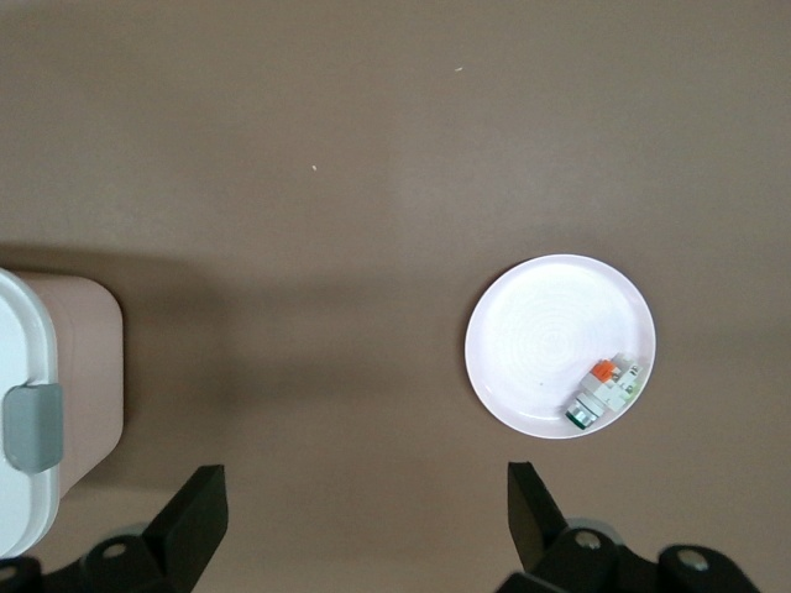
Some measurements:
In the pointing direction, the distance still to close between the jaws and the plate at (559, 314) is 316 millimetres.
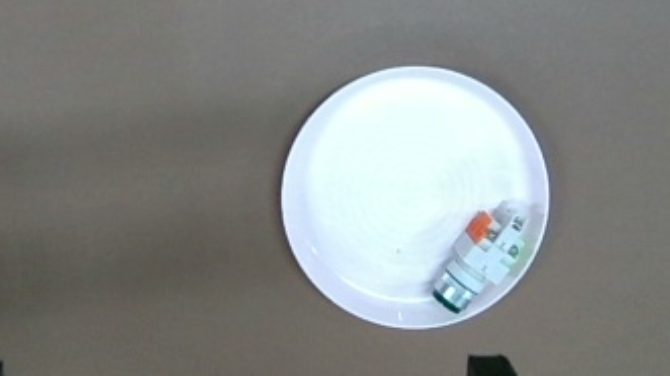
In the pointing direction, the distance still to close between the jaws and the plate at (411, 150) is 390 millimetres.
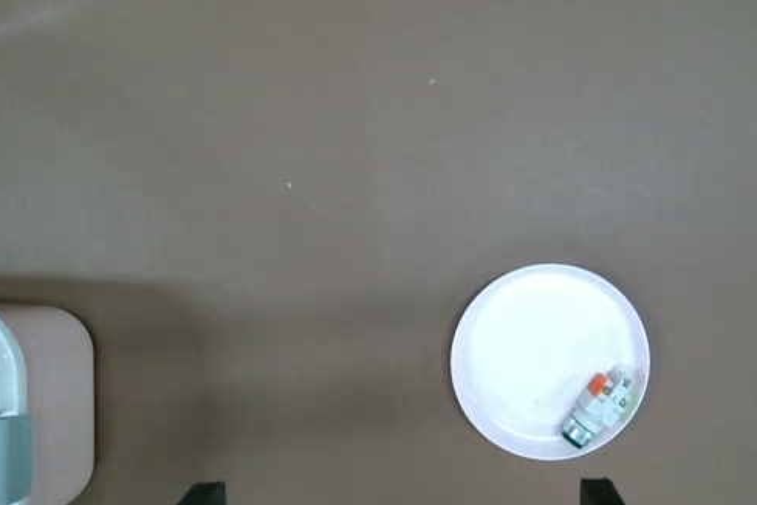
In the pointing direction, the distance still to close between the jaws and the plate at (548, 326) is 406 millimetres.
